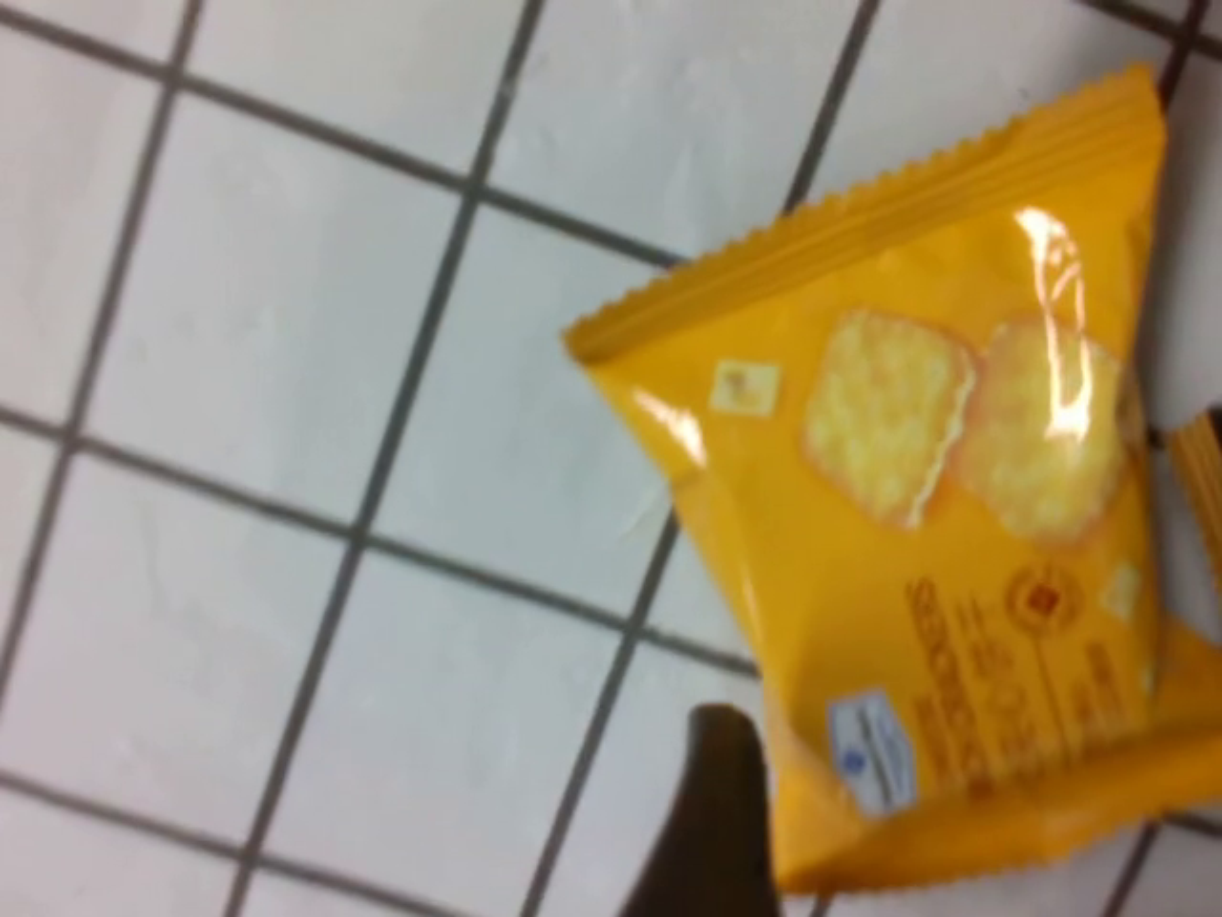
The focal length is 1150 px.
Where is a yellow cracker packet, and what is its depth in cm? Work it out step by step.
Pixel: (955, 554)
Endpoints: (849, 189), (1103, 831)
Span in pixels = √((1103 - 849)² + (831 - 189)²) = 690 px
Real span ≈ 8.9 cm
Depth = focal length × real span / span in pixels = 1150 × 8.9 / 690 = 14.8 cm
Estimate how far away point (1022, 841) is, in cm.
15.2
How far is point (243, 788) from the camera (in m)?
0.17
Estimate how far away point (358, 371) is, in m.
0.16
